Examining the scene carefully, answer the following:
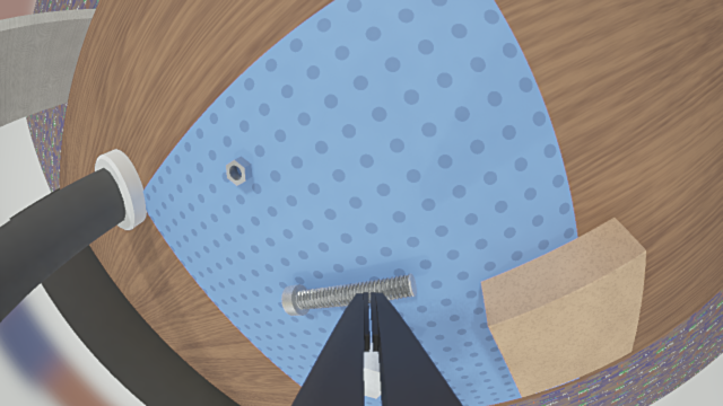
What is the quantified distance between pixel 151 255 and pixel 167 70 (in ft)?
0.75

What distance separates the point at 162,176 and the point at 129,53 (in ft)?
0.40

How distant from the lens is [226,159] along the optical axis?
17.4cm

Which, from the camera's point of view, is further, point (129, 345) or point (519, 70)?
point (129, 345)

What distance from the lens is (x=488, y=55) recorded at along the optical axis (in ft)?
0.37

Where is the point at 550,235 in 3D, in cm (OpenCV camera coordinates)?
(12.0, 2.0, 14.3)

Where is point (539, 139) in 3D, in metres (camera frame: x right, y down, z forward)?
(0.096, -0.034, 0.123)

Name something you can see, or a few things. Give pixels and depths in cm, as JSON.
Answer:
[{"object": "bolt", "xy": [343, 294], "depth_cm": 17.8}, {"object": "nut", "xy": [234, 171], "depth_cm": 17.3}, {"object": "box", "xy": [568, 308], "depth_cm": 11.6}]

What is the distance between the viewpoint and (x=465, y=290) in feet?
0.57

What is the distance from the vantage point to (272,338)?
0.26 m

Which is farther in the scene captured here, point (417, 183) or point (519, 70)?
point (417, 183)

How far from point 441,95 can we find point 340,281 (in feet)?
0.47

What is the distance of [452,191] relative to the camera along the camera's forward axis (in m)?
0.15

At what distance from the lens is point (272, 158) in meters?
0.17

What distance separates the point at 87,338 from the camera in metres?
0.28

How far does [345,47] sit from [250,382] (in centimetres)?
48.0

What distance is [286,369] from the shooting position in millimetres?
290

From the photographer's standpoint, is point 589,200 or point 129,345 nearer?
point 589,200
